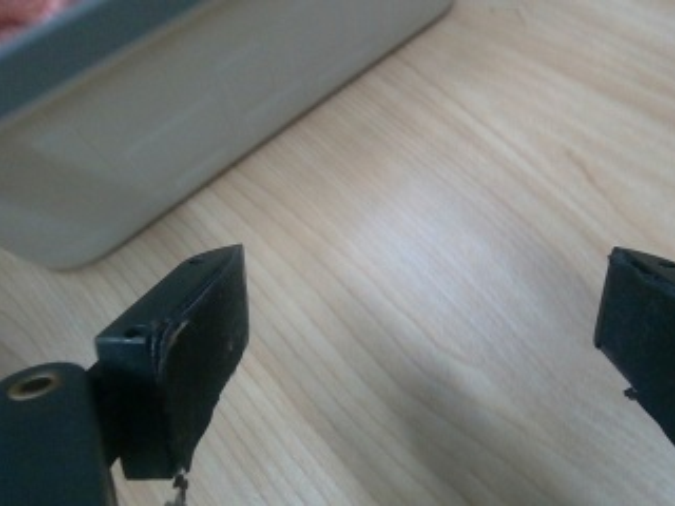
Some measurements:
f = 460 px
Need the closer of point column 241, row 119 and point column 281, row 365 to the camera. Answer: Looks like point column 281, row 365.
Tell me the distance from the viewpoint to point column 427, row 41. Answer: It's 23.2 cm away.
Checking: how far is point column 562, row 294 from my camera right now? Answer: It's roughly 15.6 cm from the lens.
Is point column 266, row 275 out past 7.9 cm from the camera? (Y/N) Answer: Y
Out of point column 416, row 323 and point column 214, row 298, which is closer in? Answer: Point column 214, row 298 is closer to the camera.
